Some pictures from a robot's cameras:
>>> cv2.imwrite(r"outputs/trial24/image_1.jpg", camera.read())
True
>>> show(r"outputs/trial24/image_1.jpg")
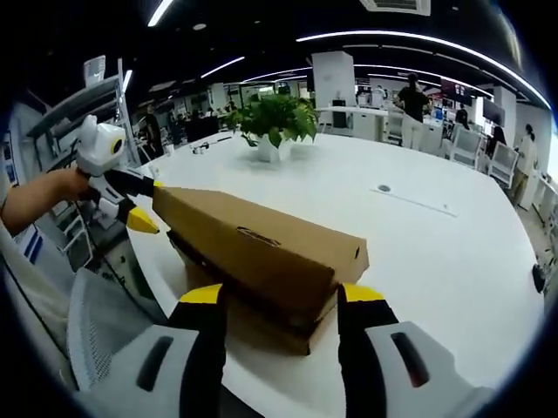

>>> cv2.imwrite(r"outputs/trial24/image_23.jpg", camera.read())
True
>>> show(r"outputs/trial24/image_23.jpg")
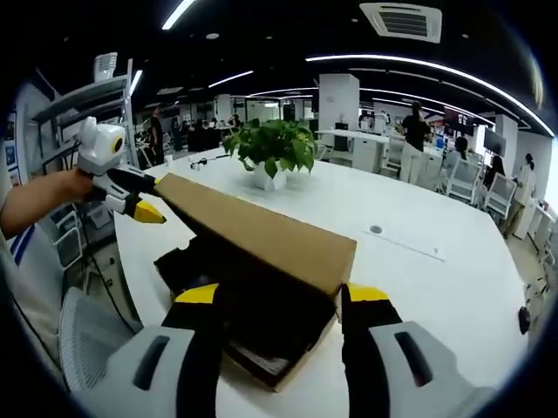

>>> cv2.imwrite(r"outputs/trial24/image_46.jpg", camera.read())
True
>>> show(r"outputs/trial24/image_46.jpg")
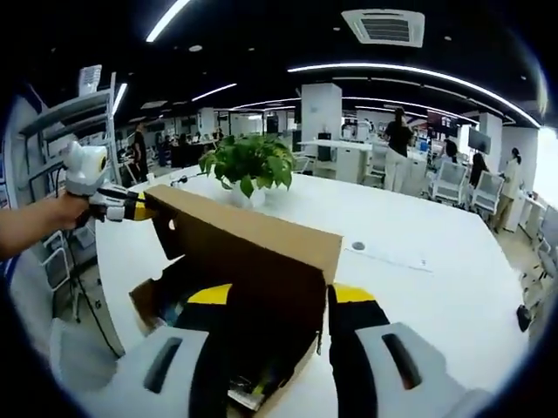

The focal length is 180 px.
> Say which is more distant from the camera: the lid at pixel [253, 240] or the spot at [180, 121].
My answer is the spot at [180, 121].
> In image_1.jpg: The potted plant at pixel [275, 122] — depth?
That's 62.3 cm.
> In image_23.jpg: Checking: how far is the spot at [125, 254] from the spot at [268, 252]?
54.2 cm
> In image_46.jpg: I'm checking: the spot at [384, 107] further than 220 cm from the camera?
Yes
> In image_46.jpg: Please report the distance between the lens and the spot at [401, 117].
I'd estimate 196.6 cm.
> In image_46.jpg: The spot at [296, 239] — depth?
Somewhere near 13.0 cm.
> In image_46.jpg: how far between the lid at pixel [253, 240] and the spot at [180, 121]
Best guess: 697.6 cm.
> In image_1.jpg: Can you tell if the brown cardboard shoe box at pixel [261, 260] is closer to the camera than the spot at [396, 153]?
Yes
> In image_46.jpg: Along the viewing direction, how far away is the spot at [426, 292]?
It's about 29.4 cm away.
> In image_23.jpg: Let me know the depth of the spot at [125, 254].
Close to 39.0 cm.
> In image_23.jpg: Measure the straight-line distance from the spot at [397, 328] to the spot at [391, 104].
They're about 714.3 cm apart.
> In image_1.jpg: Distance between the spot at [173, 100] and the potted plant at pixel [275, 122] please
Roughly 652.3 cm in a straight line.
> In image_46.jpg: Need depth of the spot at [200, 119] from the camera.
It's roughly 566.7 cm from the lens.
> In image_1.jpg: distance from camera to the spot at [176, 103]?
I'd estimate 493.0 cm.
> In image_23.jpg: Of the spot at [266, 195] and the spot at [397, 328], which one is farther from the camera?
The spot at [266, 195] lies farther out.
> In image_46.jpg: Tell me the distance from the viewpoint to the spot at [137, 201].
Roughly 23.8 cm.
